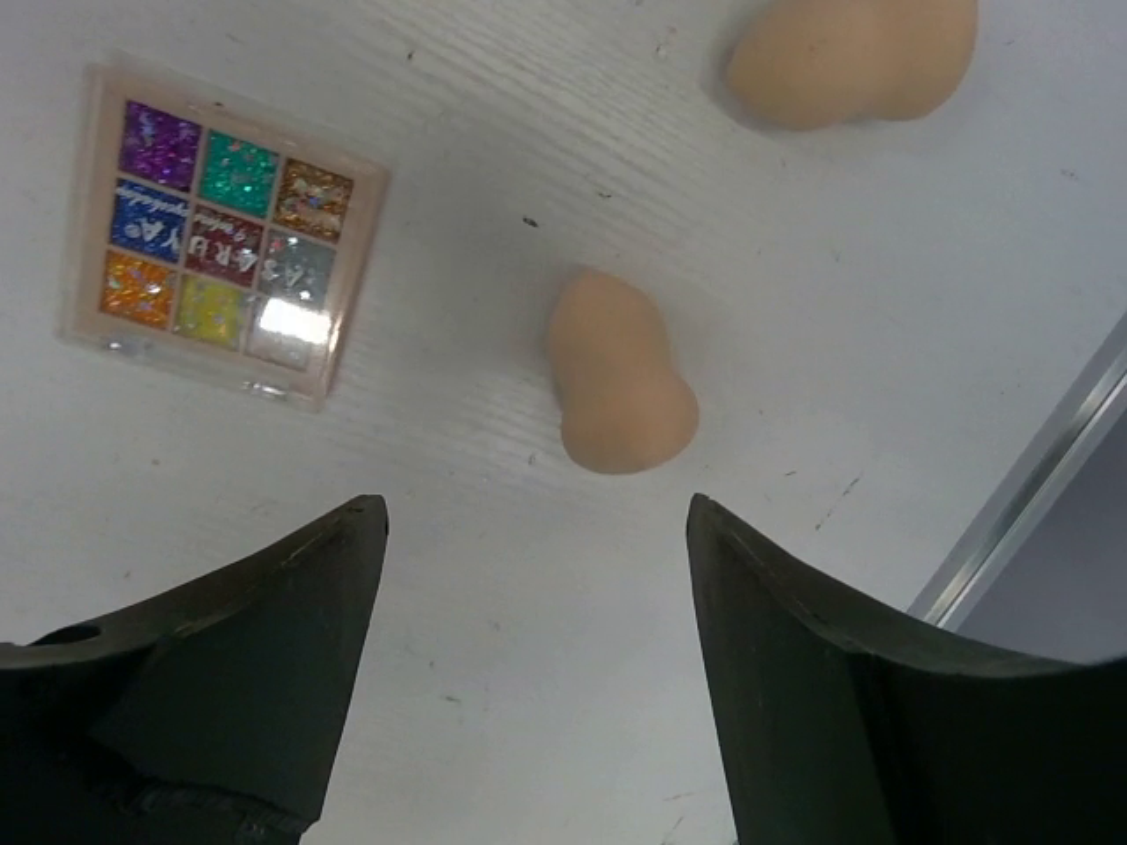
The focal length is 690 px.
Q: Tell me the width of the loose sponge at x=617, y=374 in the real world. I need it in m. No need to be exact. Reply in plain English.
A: The width across the loose sponge at x=617, y=374 works out to 0.04 metres.
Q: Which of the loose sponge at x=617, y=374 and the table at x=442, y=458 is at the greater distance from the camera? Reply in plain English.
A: From the camera's viewpoint, the farther of the loose sponge at x=617, y=374 and the table at x=442, y=458 is the table.
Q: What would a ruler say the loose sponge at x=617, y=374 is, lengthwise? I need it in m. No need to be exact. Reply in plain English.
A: Tip to tip, the loose sponge at x=617, y=374 measures about 0.06 metres.
